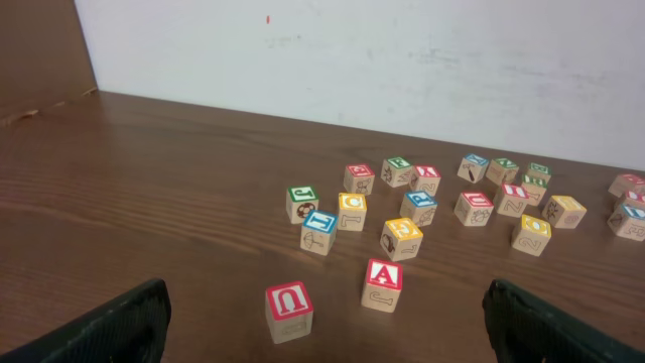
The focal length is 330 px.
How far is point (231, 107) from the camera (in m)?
0.636
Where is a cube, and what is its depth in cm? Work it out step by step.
Location: (384, 276)
Edge pixels: (377, 309), (387, 262)
Size in the image = √((387 − 377)² + (309 − 262)²) = 48 px
Physical size ≈ 4.0 cm
Distance = focal length × physical size / size in the image = 330 × 4.0 / 48 = 27.5 cm
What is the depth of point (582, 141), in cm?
57.4
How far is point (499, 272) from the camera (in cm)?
33.8
